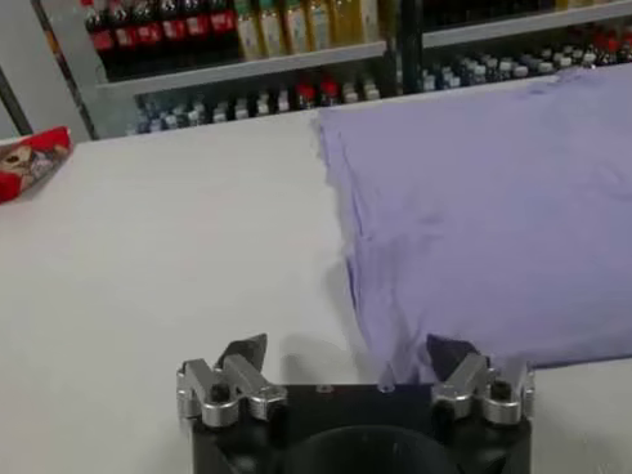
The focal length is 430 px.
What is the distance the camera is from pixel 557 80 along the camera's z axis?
57.4 centimetres

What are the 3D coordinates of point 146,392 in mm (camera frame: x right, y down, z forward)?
(-100, 92, 249)

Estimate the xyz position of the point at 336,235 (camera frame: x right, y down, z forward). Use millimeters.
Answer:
(17, -1, 354)

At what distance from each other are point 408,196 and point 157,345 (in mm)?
242

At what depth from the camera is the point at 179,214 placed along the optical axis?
1.370ft

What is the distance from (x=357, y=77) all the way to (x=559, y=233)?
1.332 m

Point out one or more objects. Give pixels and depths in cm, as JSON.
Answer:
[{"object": "shirt", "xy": [527, 206], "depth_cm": 34.9}]

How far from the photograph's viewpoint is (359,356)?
0.821 feet

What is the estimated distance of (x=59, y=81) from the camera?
189.3 cm

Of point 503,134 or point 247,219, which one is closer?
point 247,219

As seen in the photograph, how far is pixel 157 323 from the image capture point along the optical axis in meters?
0.295

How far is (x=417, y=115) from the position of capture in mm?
534

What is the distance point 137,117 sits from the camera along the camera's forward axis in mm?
1511

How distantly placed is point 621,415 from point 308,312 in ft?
0.585

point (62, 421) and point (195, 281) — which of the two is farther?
point (195, 281)

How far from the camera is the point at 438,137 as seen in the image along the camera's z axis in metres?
0.476

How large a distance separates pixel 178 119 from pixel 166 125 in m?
0.044

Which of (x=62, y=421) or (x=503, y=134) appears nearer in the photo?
(x=62, y=421)
